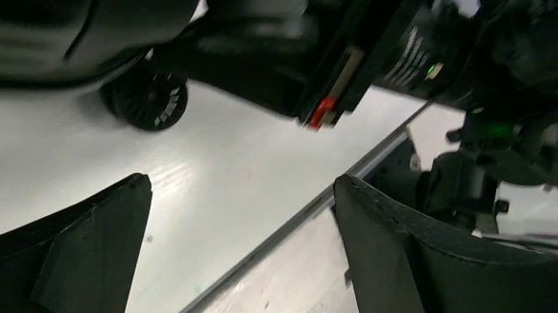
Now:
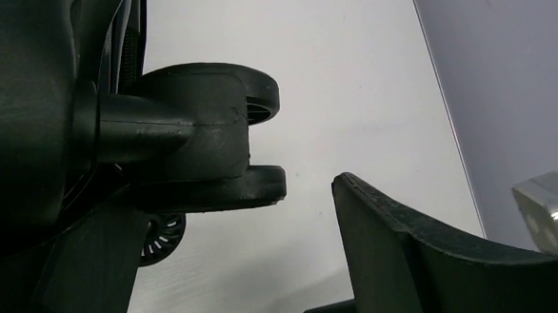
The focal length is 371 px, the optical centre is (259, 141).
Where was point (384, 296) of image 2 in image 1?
on the gripper
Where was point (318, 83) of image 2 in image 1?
out of view
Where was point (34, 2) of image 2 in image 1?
moved
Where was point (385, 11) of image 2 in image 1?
out of view
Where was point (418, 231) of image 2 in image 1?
on the gripper
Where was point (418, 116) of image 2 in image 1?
out of view
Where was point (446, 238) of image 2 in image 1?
on the gripper
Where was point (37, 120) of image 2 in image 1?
moved
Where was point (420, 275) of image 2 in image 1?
on the gripper
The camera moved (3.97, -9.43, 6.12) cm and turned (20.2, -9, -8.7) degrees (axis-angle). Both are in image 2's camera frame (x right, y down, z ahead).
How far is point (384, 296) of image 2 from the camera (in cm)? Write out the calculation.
Same point in image 1: it moves with the camera, so can't triangulate
Depth by eye ≈ 9.5 cm
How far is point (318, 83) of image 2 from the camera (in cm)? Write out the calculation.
Same point in image 1: out of view, so can't triangulate
Depth by eye ≈ 40.8 cm
